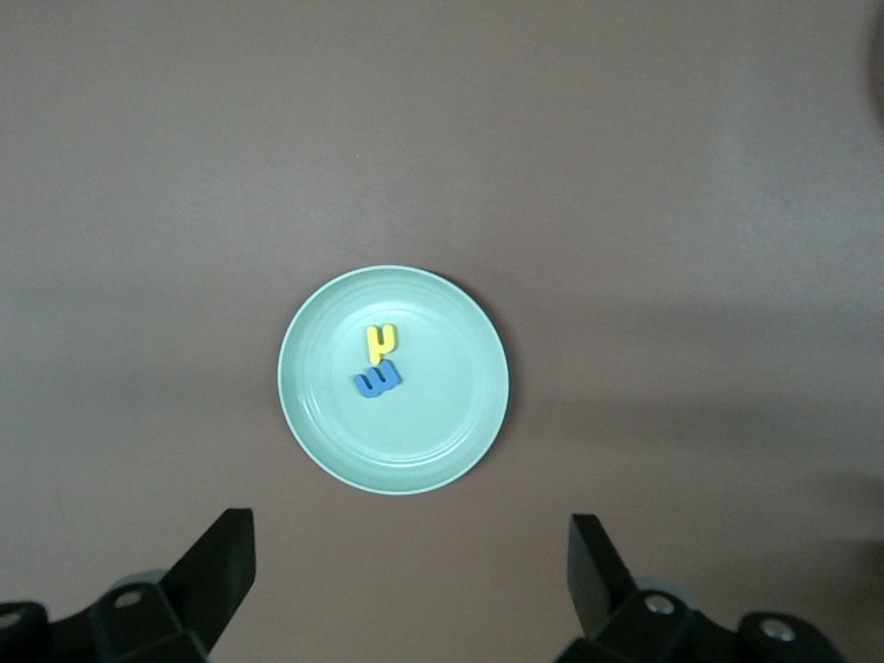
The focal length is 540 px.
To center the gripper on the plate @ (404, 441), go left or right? left
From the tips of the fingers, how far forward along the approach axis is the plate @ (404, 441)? 314 mm
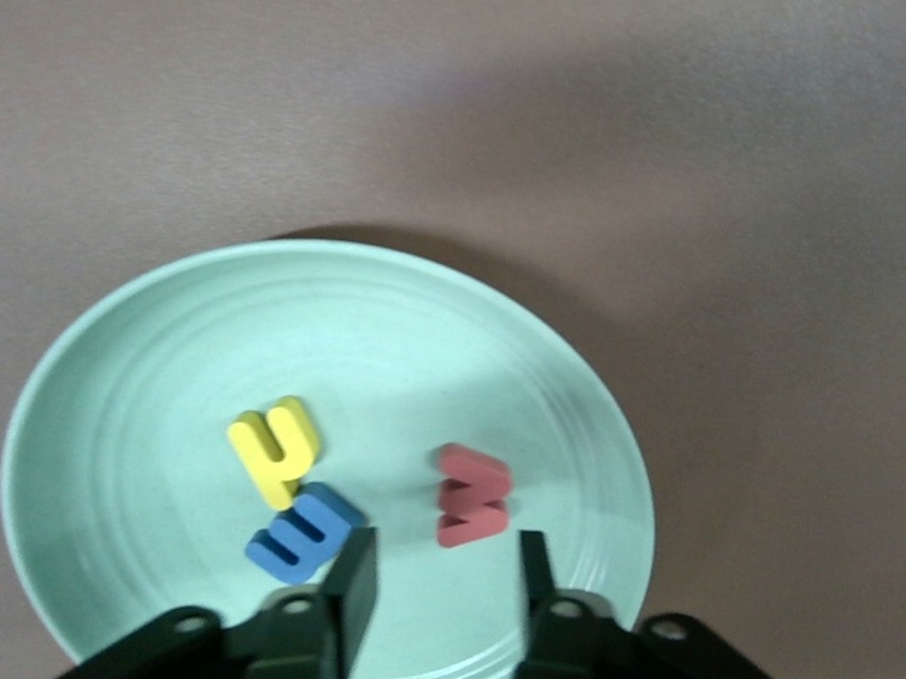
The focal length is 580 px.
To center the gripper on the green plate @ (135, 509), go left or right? left
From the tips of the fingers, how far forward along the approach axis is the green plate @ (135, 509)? 32 mm
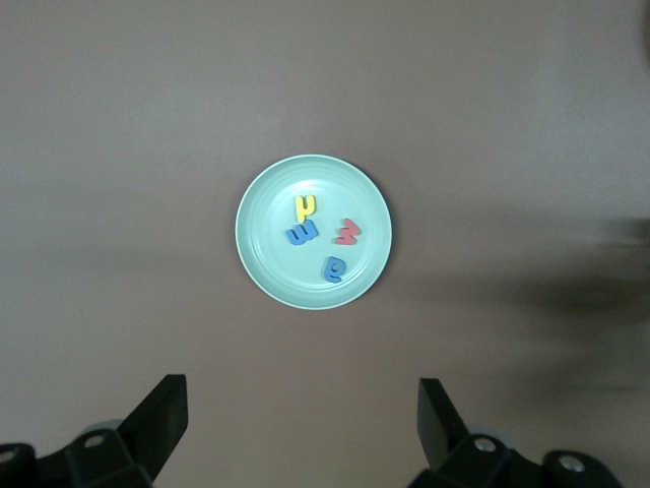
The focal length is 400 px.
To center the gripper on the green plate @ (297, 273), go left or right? left
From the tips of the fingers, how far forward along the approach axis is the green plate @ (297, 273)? 369 mm
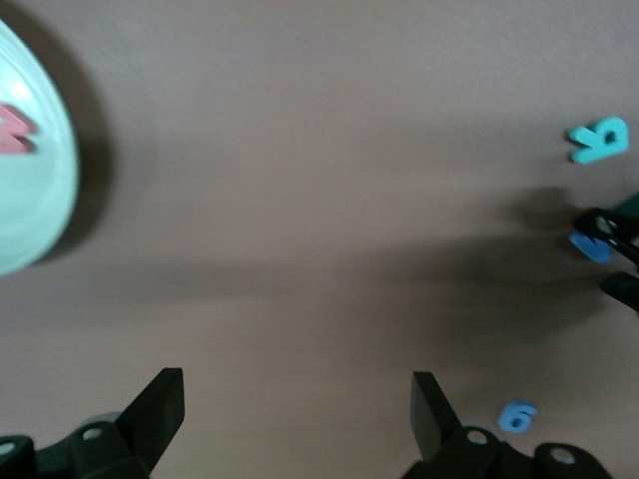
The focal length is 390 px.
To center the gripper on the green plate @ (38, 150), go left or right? left
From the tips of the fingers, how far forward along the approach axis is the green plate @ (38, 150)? 116 mm
